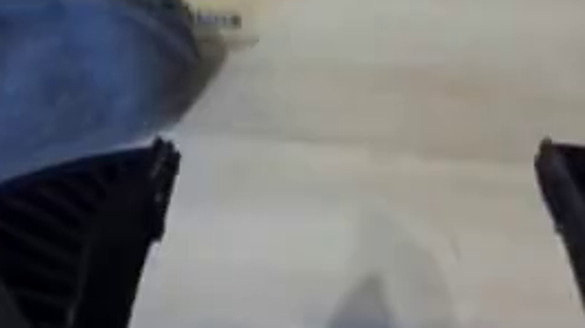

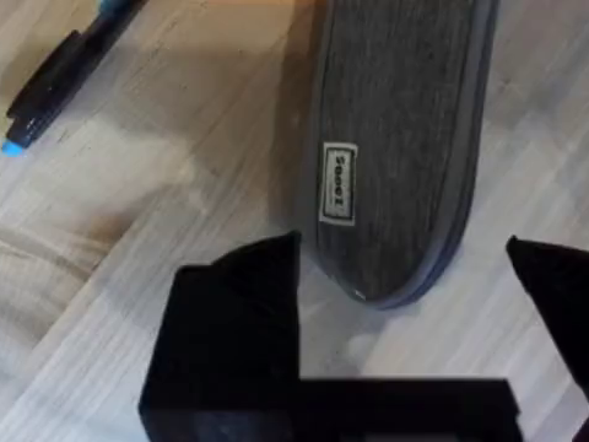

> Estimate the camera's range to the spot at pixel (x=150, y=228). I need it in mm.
224 millimeters
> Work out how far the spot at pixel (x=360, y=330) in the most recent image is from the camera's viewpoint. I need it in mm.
269 millimeters
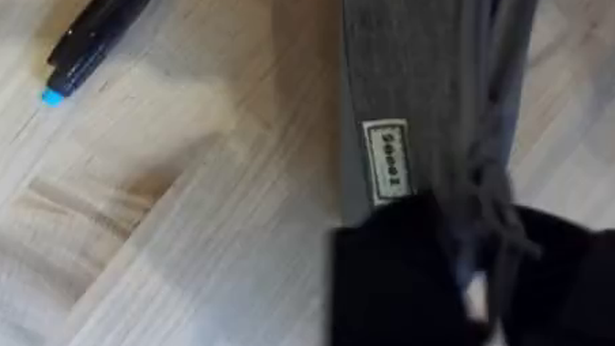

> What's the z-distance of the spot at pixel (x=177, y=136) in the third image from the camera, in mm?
226 millimeters
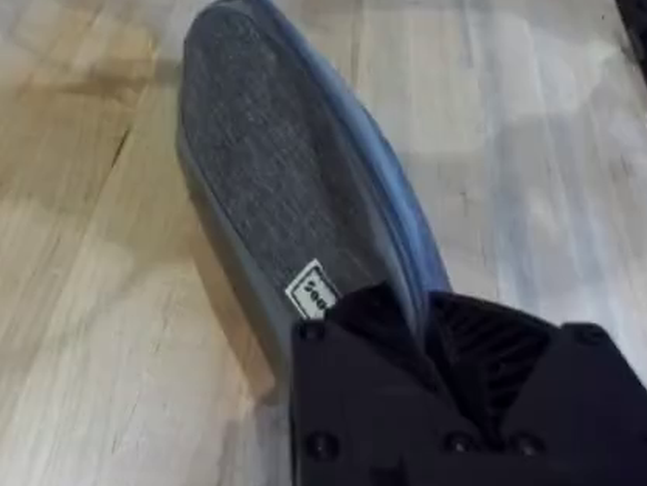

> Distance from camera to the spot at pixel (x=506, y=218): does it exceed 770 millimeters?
no
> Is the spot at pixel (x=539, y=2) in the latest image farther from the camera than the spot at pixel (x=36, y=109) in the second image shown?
yes
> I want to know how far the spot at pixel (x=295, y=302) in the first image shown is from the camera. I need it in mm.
390 millimeters
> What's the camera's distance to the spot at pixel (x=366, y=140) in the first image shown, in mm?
405 millimeters
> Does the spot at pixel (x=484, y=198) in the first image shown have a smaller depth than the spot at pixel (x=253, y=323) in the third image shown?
no
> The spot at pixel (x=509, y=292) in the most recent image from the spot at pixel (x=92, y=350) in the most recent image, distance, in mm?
227 millimeters
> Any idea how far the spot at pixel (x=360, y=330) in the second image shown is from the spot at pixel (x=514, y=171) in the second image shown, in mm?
144 millimeters
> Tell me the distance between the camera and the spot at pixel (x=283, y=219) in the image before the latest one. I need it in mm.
243 millimeters
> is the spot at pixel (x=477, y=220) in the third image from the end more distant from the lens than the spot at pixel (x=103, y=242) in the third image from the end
yes
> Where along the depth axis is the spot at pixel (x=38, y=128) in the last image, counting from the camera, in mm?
310 millimeters
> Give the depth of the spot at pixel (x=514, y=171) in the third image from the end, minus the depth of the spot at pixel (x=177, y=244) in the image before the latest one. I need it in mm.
55 millimeters
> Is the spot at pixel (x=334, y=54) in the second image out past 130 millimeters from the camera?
yes
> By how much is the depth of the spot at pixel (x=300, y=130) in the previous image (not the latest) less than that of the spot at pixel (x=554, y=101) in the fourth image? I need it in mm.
202 millimeters
